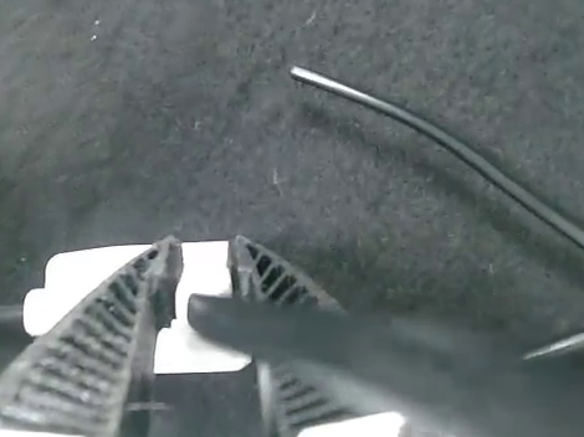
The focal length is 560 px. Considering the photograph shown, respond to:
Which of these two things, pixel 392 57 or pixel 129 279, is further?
pixel 392 57

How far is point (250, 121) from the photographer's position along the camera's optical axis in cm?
14.8

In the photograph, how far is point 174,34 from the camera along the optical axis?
0.151 metres

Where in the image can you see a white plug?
(76,277)

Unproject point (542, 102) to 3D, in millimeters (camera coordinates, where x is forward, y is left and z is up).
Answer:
(140, -60, 28)

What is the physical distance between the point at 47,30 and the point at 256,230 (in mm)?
84

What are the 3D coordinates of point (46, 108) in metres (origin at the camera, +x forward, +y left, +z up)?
(0.155, 0.070, 0.031)

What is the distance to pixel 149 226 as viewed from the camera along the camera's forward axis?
0.151m

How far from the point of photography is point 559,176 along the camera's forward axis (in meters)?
0.139

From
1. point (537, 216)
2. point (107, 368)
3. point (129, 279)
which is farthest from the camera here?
point (537, 216)

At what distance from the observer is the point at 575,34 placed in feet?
0.458

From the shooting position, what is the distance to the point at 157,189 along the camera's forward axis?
0.495 ft

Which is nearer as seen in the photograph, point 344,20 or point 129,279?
point 129,279

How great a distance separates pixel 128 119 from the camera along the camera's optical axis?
5.99 inches

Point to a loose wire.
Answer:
(457, 148)

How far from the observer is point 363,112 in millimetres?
145

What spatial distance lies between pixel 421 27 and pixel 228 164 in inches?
2.38

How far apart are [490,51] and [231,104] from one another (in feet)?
0.216

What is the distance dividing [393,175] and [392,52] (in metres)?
0.031
